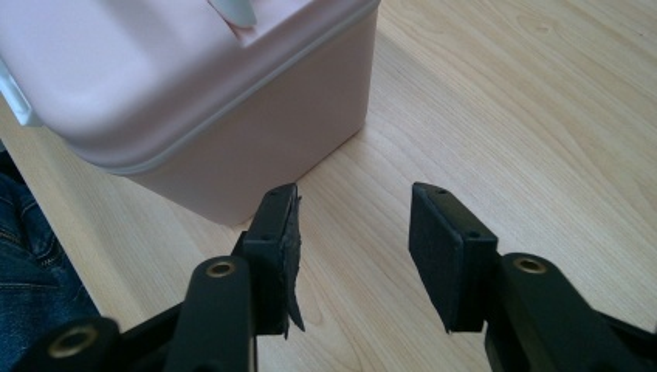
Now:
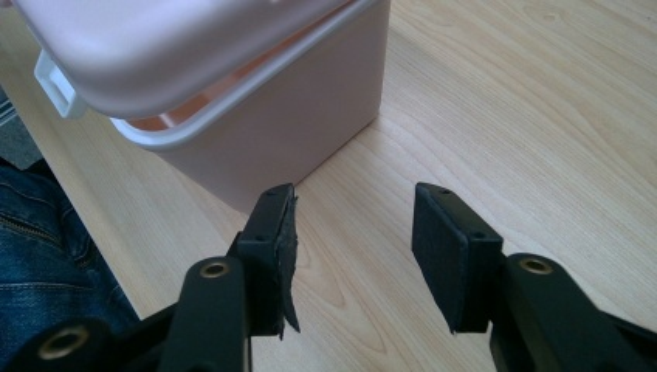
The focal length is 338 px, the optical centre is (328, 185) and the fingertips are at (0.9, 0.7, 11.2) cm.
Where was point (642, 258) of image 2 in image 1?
[620, 282]
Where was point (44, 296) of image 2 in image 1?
[1, 297]
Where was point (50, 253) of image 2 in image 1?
[7, 252]
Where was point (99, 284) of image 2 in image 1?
[67, 281]
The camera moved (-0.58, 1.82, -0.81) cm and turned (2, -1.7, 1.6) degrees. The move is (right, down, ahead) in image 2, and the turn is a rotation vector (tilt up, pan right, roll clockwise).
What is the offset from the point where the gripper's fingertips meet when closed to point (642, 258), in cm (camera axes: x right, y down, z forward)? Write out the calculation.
Match in image 1: (620, 282)
Lens distortion: small
With the camera's turn undone = (620, 282) rotated by (-2, 1.7, -1.6) degrees = (644, 289)
Parallax in y = 289 − 258 = 31 px
Pixels from centre = 289 − 185 = 104 px
Depth = (focal length × move down − pixels from centre × move ahead) / parallax = (338 × 1.82 − 104 × (-0.81)) / 31 = (615.16 − (-84.24)) / 31 = 699.4 / 31 = 22.6 cm
Right of the camera ≈ 21.2 cm
Down from the camera ≈ 4.9 cm
From the fingertips = (right, down, depth) − fingertips = (21.2, 4.9, 22.6) − (0.9, 0.7, 11.2) = (20.3, 4.2, 11.4) cm
Between the fingers? no
